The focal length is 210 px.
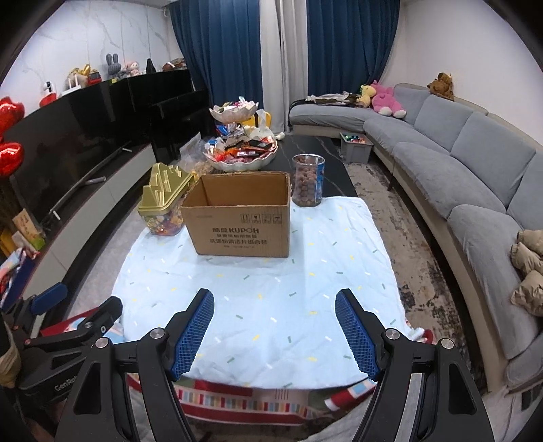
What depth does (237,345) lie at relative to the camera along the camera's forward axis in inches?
13.65

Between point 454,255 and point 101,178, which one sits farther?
point 101,178

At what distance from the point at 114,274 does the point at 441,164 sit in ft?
6.67

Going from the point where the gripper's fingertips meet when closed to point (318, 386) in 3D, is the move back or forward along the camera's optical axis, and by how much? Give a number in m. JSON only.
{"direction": "forward", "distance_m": 0.150}

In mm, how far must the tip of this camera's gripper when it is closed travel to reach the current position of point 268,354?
271

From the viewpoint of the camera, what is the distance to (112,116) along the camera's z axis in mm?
1237

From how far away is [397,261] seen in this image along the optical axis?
3.120ft

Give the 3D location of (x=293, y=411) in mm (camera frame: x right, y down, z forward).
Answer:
(43, 405, 349)

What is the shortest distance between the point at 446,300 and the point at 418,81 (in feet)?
8.68

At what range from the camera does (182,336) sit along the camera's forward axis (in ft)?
0.25

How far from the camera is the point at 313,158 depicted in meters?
0.63

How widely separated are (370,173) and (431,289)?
1.15 metres

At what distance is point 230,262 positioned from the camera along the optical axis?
1.624 feet

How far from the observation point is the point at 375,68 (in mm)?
1885

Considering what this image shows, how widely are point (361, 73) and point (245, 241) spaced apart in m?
2.89

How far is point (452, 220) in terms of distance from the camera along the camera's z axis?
2.265ft

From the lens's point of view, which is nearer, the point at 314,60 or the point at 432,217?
the point at 432,217

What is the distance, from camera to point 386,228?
1.13m

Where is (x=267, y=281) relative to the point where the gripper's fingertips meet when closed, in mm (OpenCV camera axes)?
(-18, 68, 325)

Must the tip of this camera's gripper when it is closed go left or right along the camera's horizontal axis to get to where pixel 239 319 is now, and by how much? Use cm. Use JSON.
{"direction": "left", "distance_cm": 7.2}

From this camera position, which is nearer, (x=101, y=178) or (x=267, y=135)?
(x=267, y=135)

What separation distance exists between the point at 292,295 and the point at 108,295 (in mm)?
1093

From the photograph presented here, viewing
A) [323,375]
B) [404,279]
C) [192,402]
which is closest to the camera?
[323,375]

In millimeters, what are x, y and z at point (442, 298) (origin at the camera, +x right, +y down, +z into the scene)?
(832, 319, 752)

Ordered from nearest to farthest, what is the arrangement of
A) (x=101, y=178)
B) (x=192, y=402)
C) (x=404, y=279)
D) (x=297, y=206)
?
(x=192, y=402) < (x=297, y=206) < (x=404, y=279) < (x=101, y=178)

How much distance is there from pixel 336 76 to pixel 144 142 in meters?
2.43

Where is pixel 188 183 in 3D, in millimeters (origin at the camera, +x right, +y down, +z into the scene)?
(-278, -162, 624)
